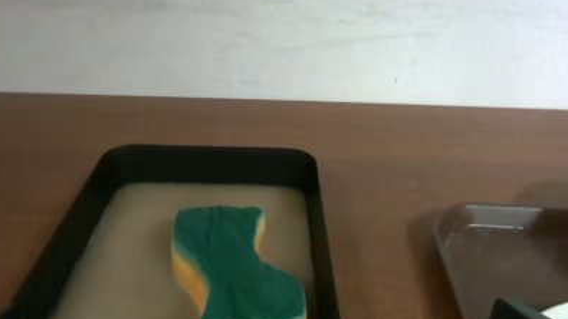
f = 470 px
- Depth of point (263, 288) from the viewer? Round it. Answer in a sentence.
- Seen from the camera, point (263, 288) lies at a depth of 29 cm.
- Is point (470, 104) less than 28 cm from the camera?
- No.
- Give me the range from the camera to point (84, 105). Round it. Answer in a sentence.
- From the lens, point (84, 105) is about 59 cm away.
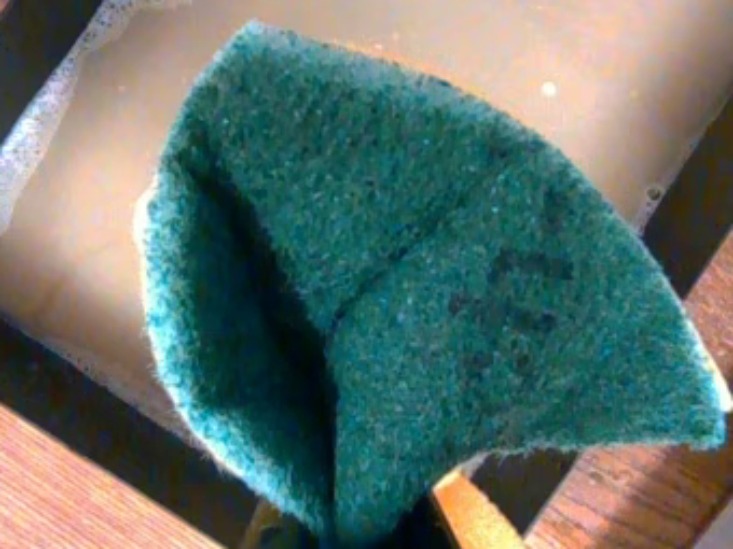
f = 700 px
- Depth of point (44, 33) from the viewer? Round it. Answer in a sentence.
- Seen from the camera, point (44, 33) lies at a depth of 18 cm.
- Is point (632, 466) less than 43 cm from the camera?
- Yes.
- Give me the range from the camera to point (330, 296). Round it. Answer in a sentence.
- From the lens, point (330, 296) is about 8 cm away.
